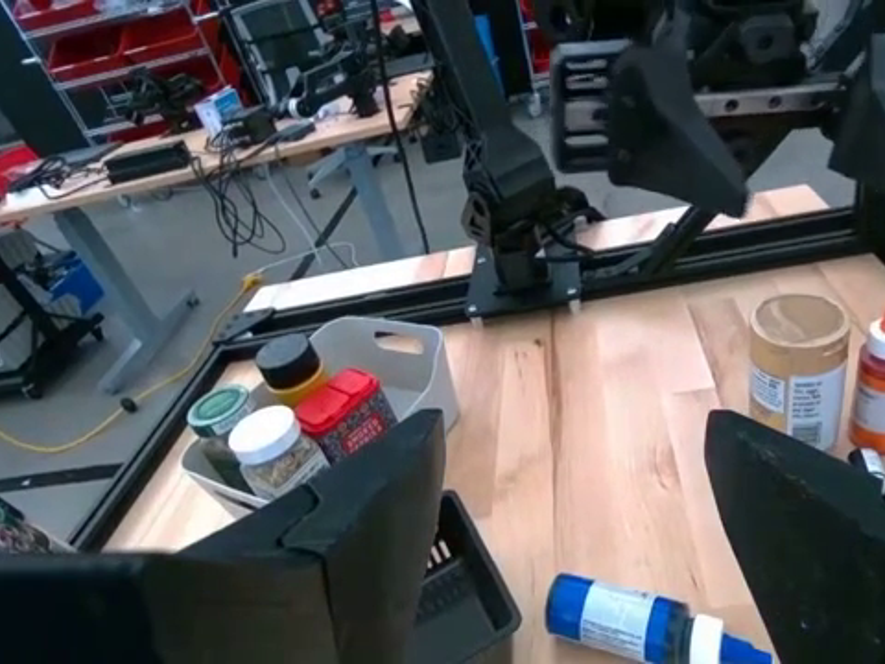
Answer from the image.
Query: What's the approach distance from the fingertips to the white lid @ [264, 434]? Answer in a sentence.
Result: To be level with the white lid @ [264, 434], the gripper must still advance 24.9 cm.
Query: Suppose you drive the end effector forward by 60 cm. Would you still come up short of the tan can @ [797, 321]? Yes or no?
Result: No.
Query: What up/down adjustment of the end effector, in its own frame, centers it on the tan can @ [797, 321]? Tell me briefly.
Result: Move the gripper 6.4 cm down.
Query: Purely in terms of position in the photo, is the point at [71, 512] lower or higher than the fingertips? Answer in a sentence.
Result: The point at [71, 512] is lower in the photo.
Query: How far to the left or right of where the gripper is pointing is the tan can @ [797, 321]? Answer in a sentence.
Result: For the fingers to line up with the tan can @ [797, 321], the hand should shift 16.1 cm right.
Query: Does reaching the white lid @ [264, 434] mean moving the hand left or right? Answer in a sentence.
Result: Horizontally, the white lid @ [264, 434] is offset from the gripper to the left.
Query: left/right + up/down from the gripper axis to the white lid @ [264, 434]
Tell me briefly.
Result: Move 18.2 cm left and 13.8 cm down.
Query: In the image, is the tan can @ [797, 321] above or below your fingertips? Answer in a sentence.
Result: The tan can @ [797, 321] appears above the fingertips in the image.
